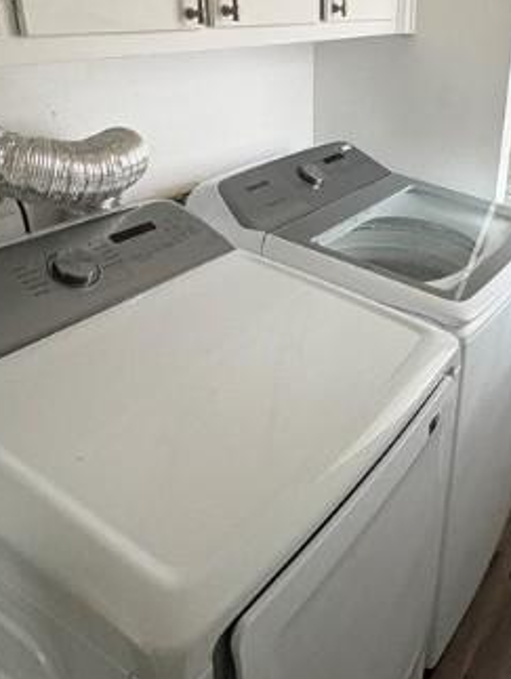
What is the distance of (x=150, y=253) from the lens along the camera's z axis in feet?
4.07

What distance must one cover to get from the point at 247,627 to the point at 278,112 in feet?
5.15

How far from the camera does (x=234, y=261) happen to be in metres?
1.29

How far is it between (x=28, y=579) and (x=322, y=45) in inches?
68.8

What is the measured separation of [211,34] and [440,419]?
84 cm

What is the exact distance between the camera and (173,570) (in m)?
0.68

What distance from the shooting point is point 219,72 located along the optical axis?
5.34 ft

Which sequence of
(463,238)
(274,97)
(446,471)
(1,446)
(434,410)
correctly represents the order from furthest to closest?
1. (274,97)
2. (463,238)
3. (446,471)
4. (434,410)
5. (1,446)

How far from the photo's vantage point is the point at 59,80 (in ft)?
4.29

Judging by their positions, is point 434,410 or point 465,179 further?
point 465,179

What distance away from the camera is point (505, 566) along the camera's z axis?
1.84 metres

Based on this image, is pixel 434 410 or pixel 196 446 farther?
pixel 434 410

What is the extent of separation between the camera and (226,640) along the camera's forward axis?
0.70 meters

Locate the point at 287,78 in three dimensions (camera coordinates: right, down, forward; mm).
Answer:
(111, -846, 1863)

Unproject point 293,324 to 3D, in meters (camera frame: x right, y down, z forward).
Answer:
(0.08, -0.04, 1.08)

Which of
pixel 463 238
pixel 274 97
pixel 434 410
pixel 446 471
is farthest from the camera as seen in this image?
pixel 274 97

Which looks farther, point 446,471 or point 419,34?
point 419,34

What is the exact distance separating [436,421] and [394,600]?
31 cm

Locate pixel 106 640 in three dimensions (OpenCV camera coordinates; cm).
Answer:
(-14, 29, 68)

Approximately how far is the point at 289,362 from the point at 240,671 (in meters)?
0.42

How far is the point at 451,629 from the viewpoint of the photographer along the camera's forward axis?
1617 mm

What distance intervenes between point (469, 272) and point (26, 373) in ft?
3.03

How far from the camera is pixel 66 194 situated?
1.10 metres
